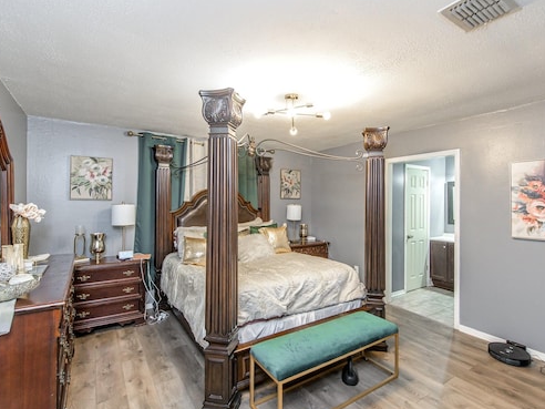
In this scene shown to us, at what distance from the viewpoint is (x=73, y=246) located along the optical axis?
3583 millimetres

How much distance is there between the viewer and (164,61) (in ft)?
6.46

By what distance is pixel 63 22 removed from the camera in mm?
1563

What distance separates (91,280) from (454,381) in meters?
3.67

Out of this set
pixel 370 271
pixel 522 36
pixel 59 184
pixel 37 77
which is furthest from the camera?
pixel 59 184

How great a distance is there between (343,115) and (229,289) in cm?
222

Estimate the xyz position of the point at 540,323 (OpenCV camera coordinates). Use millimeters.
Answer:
(2567, 1133, 2685)

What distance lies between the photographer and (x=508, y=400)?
2127 millimetres

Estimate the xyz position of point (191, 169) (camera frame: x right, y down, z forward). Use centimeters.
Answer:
(-117, -52, 424)

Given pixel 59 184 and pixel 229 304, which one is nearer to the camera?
pixel 229 304

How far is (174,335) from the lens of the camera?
3281 mm

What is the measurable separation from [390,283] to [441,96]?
113 inches

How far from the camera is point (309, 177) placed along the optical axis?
5.57 meters

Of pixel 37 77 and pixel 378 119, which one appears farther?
pixel 378 119

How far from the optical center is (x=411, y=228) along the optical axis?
4.71m

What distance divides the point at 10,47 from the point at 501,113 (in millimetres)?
4162

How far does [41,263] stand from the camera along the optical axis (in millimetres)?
2687

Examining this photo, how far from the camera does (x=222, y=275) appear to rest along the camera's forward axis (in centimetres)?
201

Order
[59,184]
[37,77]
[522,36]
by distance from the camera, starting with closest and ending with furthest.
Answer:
[522,36] → [37,77] → [59,184]

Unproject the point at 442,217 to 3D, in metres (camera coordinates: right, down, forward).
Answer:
(3.22, 0.25, 5.32)

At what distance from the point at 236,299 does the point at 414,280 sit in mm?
3867

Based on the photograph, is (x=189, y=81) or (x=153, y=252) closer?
(x=189, y=81)

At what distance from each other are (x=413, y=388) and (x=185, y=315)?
82.7 inches
